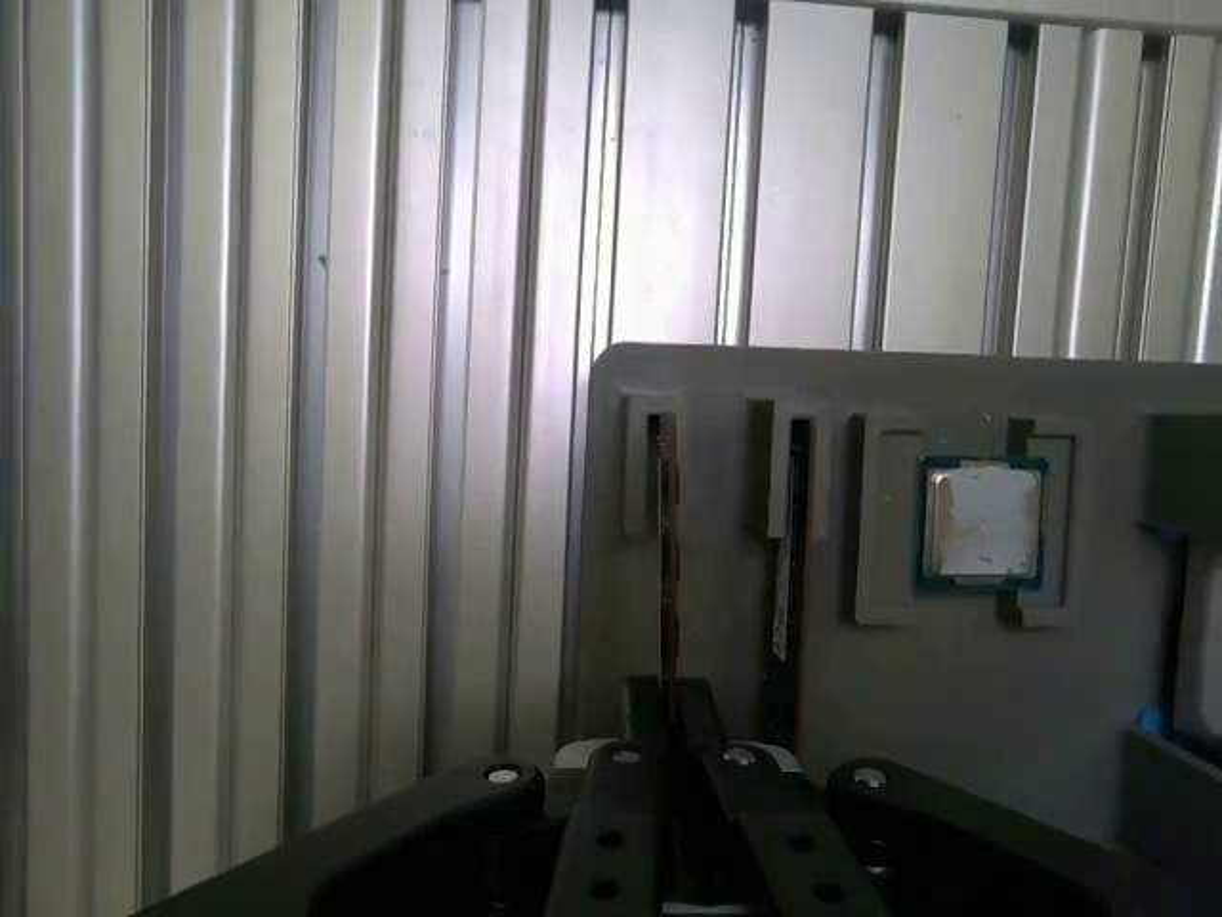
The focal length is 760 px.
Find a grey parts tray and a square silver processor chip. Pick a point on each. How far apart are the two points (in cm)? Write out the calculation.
Grey parts tray: pixel (1003, 692), depth ≈ 21.3 cm
Square silver processor chip: pixel (982, 505), depth ≈ 19.8 cm
Offset in the image plane ≈ 5.6 cm
Depth offset = 21.3 - 19.8 = 1.5 cm
Straight-line distance = √(offset in the image plane² + depth offset²) = √(5.6² + 1.5²) = 5.8 cm
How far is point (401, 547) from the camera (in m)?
0.212
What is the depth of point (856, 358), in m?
0.203
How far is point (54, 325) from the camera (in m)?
0.203
